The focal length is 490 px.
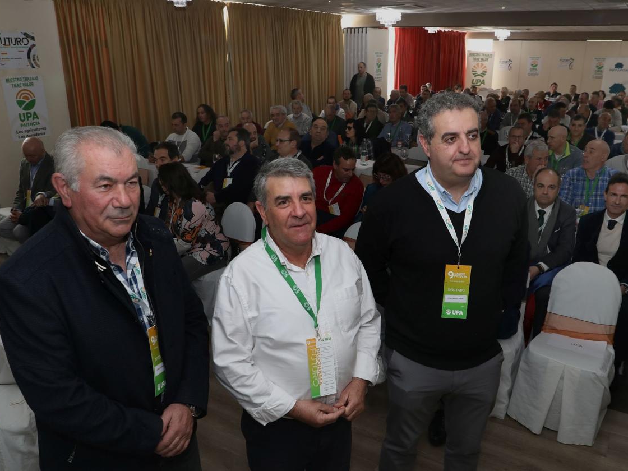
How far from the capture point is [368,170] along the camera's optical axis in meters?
6.05

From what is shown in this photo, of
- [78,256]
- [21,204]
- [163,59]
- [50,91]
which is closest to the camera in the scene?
[78,256]

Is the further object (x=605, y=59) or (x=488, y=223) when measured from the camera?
(x=605, y=59)

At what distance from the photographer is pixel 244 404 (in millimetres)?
1484

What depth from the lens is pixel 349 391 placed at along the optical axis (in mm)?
1575

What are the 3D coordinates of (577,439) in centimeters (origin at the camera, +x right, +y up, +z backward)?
(144, -111, -263)

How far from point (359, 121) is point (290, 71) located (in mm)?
4272

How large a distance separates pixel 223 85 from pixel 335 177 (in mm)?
6601

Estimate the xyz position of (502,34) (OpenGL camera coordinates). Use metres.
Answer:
(6.87, 7.32, -17.66)

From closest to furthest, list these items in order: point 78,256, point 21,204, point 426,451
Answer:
point 78,256
point 426,451
point 21,204

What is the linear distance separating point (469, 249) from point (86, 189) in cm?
114

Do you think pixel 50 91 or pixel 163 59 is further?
pixel 163 59

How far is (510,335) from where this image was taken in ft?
8.89

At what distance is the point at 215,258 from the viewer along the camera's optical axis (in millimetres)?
3514

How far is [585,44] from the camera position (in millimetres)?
17621

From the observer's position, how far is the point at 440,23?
39.4 ft

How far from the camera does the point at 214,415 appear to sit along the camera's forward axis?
2.92m

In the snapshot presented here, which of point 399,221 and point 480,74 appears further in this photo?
point 480,74

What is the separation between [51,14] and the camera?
6.74 metres

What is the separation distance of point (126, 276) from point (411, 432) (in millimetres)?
1136

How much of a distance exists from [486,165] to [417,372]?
4.63 meters

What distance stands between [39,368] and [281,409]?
2.14 feet

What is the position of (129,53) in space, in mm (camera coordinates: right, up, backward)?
(-3048, 3003, -8075)
